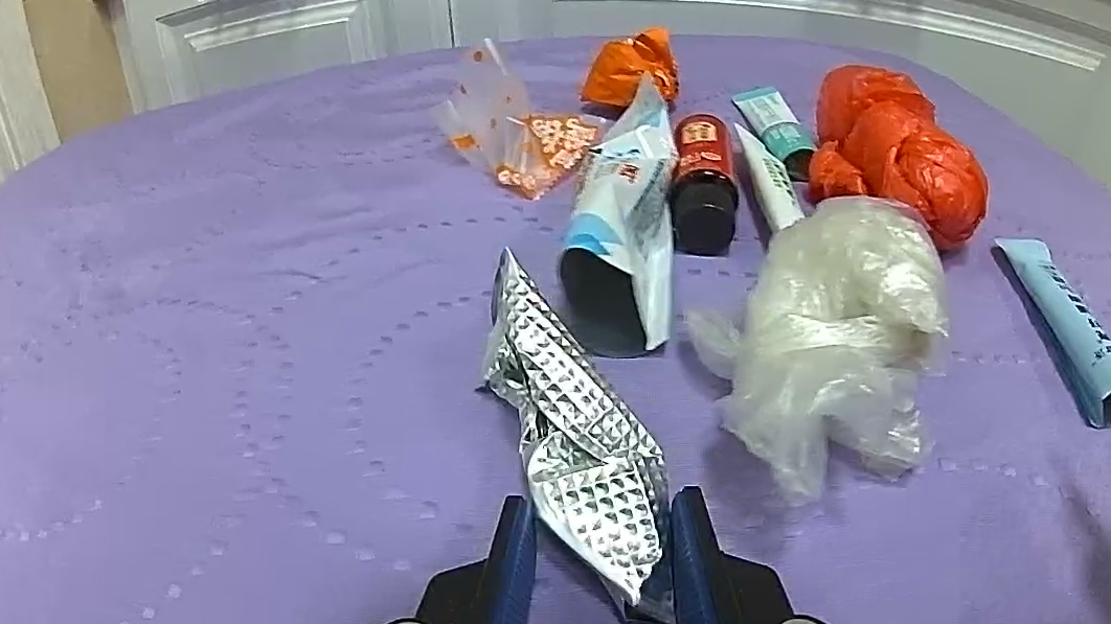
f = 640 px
Query: In a photo editor, should I drag the white tube located at [771, 168] left or right to bring it horizontally closer to the crumpled silver foil wrapper?
Result: Left.
Query: Suppose a cable pulls the white tube located at [771, 168] and the crumpled silver foil wrapper toward the lens at the same speed. Does the crumpled silver foil wrapper arrive first?
Result: Yes.
Query: An arrow drawn on the photo from the blue-white pouch to the blue tube located at [1069, 325] points which way horizontally, left or right?
Result: Right.
Query: If they were matching objects, which would take up fewer pixels in this wrist-camera shot, the crumpled silver foil wrapper or the dark bottle located at [703, 179]?
Result: The dark bottle.
Query: A curtain is raised over the photo from its bottom edge. Which of the blue tube located at [1069, 325] or the blue-white pouch gets covered first?
Result: The blue tube.
Query: If the blue tube located at [1069, 325] is struck on the side facing away from the blue-white pouch, which way does it get knocked from the camera's view, left or right?
Result: Left.
